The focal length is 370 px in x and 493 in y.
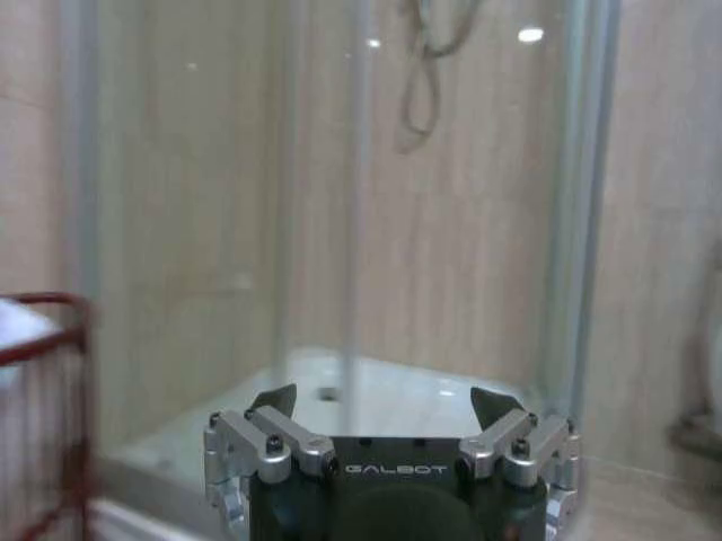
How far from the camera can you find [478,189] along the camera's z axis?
118.7 cm

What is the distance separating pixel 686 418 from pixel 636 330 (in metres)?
0.220

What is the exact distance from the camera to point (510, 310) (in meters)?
1.169

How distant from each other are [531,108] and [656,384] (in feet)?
2.340

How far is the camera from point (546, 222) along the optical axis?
3.687 feet

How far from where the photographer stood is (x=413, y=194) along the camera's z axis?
124.8cm

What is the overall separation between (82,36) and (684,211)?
143.2 centimetres

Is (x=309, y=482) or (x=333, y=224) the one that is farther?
(x=333, y=224)

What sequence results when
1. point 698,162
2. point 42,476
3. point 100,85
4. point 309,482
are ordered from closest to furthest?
point 309,482 → point 42,476 → point 100,85 → point 698,162

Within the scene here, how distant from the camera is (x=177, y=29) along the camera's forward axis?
0.623 meters

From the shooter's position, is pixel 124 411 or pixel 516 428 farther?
pixel 124 411

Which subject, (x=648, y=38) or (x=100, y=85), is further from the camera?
(x=648, y=38)

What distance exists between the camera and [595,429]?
1113mm

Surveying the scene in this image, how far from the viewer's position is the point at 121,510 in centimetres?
58.7

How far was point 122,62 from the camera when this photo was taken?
1.970ft

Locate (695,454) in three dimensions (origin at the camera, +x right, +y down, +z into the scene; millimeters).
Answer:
(931, 381, 1035)

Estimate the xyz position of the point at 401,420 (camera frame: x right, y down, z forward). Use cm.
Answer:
(9.5, 31.1, 104.5)

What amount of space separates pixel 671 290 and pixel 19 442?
1.401 meters

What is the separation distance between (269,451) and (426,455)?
0.180 ft

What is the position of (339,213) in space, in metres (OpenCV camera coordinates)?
(-0.104, -0.171, 1.330)

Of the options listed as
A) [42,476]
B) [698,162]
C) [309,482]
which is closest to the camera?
[309,482]

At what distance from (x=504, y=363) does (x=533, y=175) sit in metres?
0.456

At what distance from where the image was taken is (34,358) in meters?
0.365
